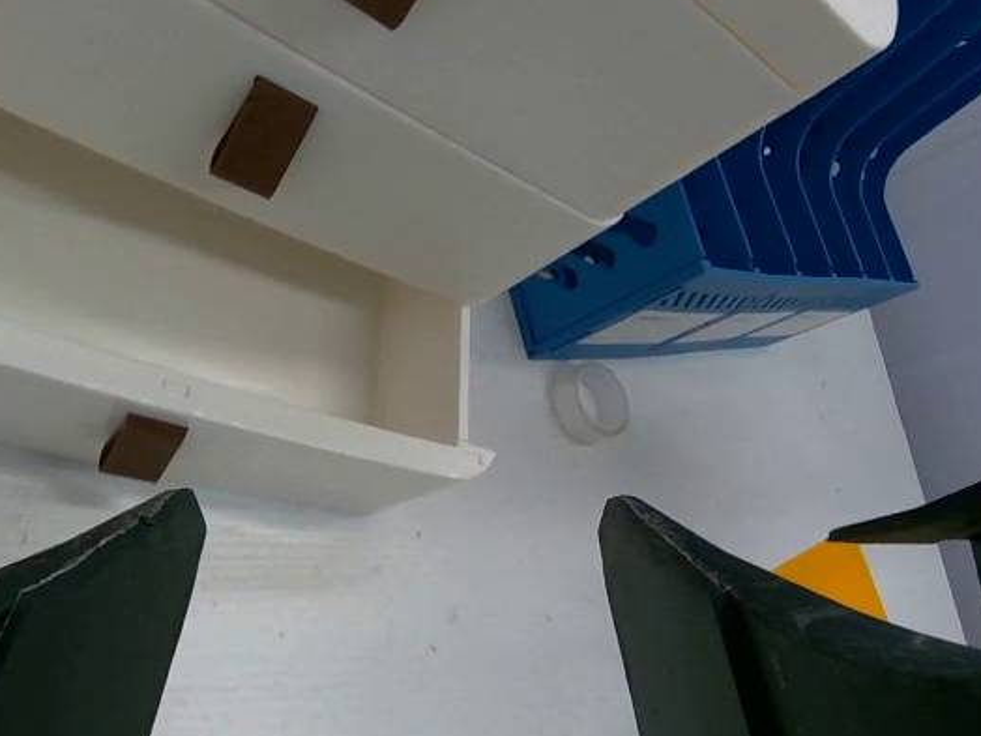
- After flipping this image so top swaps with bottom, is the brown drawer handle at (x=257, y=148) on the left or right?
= left
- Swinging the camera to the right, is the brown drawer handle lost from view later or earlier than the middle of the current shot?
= earlier
